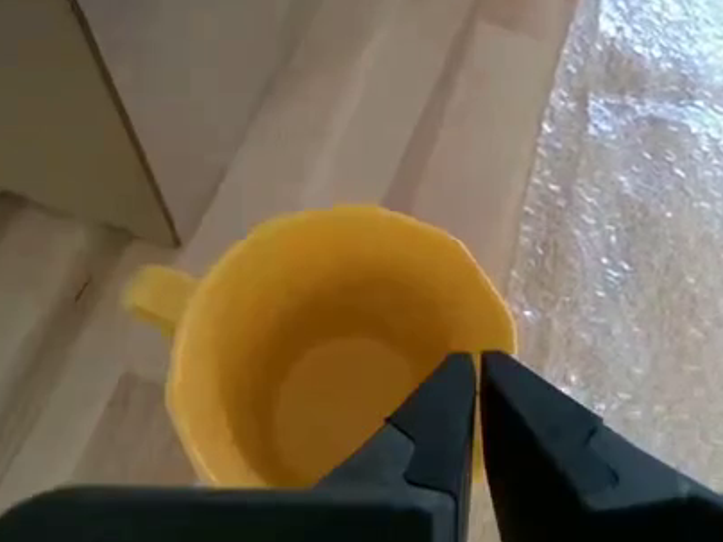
(1) Kindly provide the distance between the surface at (489, 67) and the surface at (156, 0).
Solution: 19 cm
(2) Between the surface at (489, 67) and the surface at (113, 179), what's closest to the camera?
Solution: the surface at (113, 179)
(3) Which object lies further away from the lens, the surface at (349, 8) or the surface at (306, 449)?
Solution: the surface at (349, 8)
(4) The surface at (668, 79) or the surface at (632, 272): which one is farther away from the camera?
Solution: the surface at (668, 79)
(5) Say how far the surface at (668, 79) is from the surface at (113, 179).
Solution: 28 cm
(6) What's the z-distance of the surface at (156, 0) from the camera?
Solution: 17 cm
